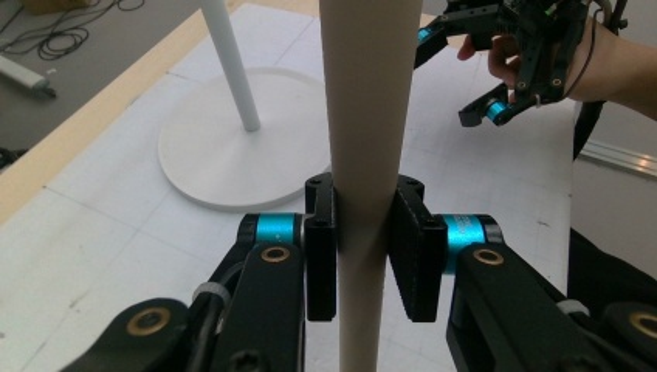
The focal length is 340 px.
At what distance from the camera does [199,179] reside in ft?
1.112

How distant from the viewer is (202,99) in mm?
402

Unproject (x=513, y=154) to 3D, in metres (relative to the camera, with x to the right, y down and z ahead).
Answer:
(0.198, -0.034, 0.359)

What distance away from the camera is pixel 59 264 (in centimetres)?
30.5

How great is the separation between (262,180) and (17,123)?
1.491 m

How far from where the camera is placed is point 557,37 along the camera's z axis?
254mm

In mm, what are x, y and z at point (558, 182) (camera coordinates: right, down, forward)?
(233, -4, 338)

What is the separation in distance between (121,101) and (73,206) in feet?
0.542

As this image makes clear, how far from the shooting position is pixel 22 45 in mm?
1556

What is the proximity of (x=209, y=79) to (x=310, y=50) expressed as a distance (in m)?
0.142

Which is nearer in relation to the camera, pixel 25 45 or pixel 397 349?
pixel 397 349

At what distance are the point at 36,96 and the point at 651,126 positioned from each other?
7.723ft

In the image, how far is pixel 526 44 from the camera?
0.873ft

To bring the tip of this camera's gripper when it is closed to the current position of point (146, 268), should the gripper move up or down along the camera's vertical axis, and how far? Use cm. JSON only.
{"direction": "down", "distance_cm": 6.7}

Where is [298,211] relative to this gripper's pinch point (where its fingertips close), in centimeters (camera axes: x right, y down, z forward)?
(-3.9, 1.7, 21.2)

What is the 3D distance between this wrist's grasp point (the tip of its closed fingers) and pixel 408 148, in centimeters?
27.0

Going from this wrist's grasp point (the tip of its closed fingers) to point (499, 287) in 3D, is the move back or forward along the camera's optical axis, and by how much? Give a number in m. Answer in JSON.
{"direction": "back", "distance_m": 0.054}

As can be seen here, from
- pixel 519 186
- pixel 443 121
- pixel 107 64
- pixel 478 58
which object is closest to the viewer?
pixel 519 186

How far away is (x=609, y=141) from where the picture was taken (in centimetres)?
115.9

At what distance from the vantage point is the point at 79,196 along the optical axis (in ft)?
1.134

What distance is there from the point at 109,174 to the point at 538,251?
433mm

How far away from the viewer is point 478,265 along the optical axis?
2.58 inches

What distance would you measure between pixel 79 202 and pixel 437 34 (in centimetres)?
38.9

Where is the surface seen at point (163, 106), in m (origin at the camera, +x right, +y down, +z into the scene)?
(-0.205, -0.099, 0.416)

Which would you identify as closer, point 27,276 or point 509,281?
point 509,281

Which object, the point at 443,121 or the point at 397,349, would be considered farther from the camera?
the point at 443,121

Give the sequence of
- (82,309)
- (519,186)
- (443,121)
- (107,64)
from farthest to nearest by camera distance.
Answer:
1. (107,64)
2. (443,121)
3. (519,186)
4. (82,309)
